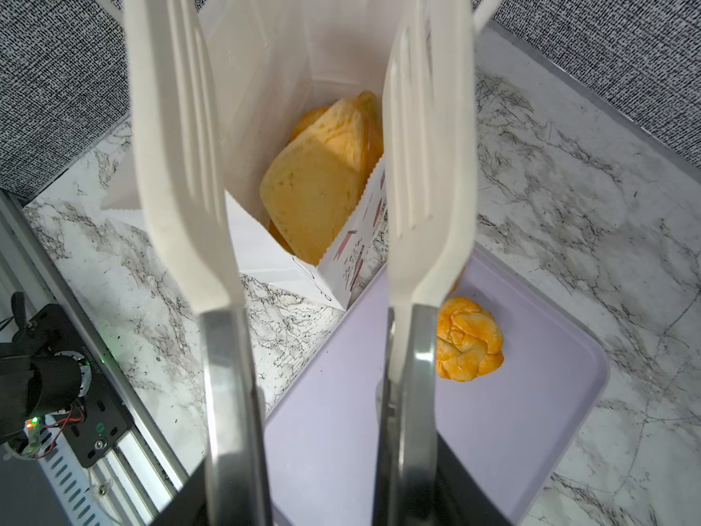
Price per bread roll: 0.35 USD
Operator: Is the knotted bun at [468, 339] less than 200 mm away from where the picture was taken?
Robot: no
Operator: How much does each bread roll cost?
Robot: Each bread roll costs 0.35 USD.
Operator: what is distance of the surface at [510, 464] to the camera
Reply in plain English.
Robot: Maybe 344 mm.
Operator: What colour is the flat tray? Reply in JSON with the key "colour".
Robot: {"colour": "light purple"}
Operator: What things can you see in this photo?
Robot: There are white and silver tongs, a paper bag with bread in it, a tray with a bread roll, a marbled surface and some machine parts.
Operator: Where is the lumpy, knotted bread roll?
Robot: It is on the tray.
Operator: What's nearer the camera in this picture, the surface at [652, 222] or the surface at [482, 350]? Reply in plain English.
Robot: Going with the surface at [482, 350].
